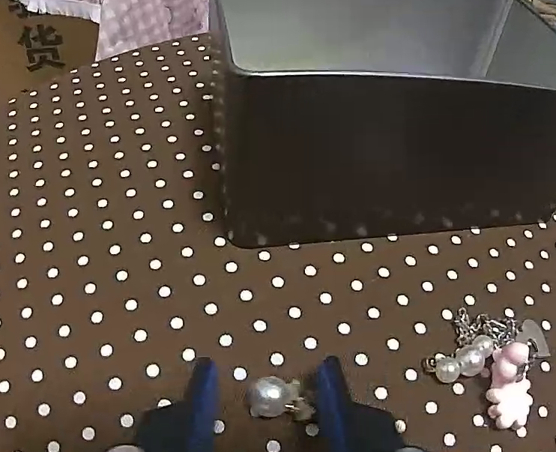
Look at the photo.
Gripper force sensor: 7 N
Operator: From this vantage point, how far off is the spot at <267, 396>, in cm? Just the number.
Robot: 11.9
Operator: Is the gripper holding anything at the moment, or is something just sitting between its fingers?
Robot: A pearl-like trinket is between its fingers; grip unclear
Operator: Of the spot at <14, 43> and the point at <442, 184>, is the latter farther from the camera?
Robot: no
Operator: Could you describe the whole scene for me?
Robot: A gripper with two dark, bluish fingers reaches over a brown cloth with white polka dots, with a small pearl-like trinket between the fingertips. To the right lies a charm with a chain, pearly beads and a pink figure, and a dark open rectangular container stands behind. At the top left there is some pink checked fabric and a brown surface with dark printed characters.
Operator: Compute the depth of the point at <263, 145> in camera coordinates. Give it in cm. Just the number.
Robot: 12.6
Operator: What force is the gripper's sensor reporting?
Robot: 7 N
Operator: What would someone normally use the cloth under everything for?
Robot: Covering a table
